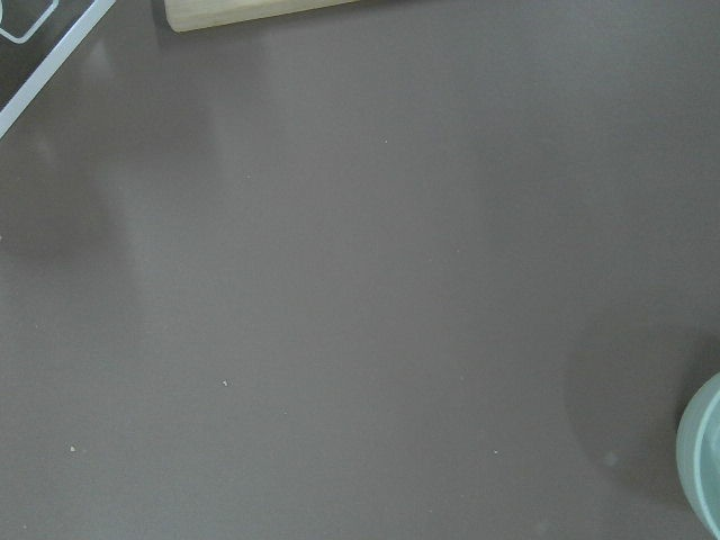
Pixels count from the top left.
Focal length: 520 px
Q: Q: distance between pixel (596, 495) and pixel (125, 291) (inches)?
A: 13.8 inches
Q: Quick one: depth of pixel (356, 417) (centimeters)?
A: 35.6 centimeters
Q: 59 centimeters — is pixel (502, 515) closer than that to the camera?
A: Yes
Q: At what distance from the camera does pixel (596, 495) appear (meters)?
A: 0.352 meters
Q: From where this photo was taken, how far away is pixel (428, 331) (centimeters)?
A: 36.1 centimeters
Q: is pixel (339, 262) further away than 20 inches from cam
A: No
